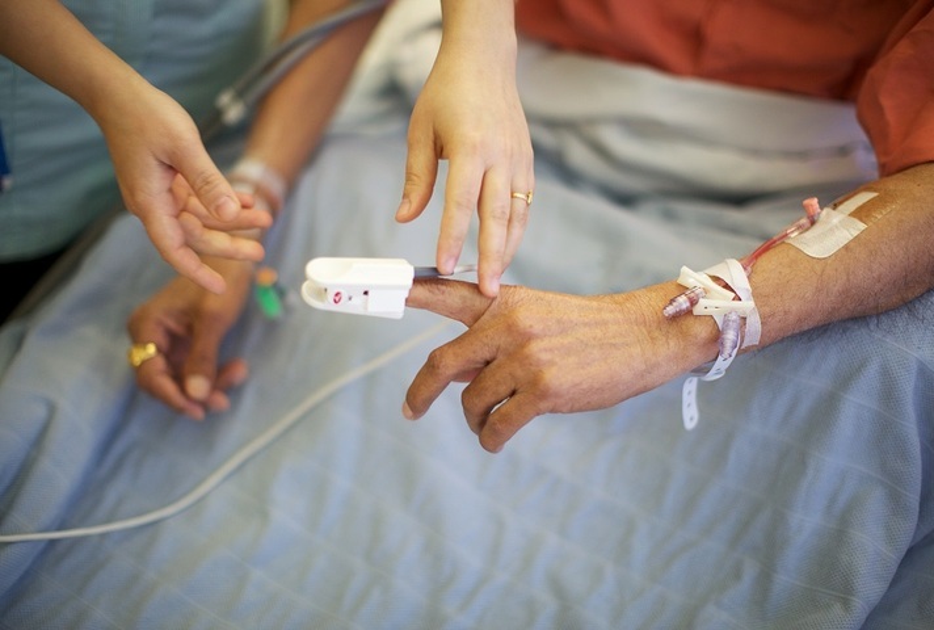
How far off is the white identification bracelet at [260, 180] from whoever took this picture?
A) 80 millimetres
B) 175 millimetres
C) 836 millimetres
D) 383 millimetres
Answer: C
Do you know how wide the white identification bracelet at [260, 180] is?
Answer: 24 millimetres
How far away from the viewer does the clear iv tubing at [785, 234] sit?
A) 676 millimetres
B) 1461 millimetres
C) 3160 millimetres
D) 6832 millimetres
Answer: A
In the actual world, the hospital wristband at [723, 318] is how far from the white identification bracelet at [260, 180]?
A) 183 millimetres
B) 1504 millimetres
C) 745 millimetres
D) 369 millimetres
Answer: D
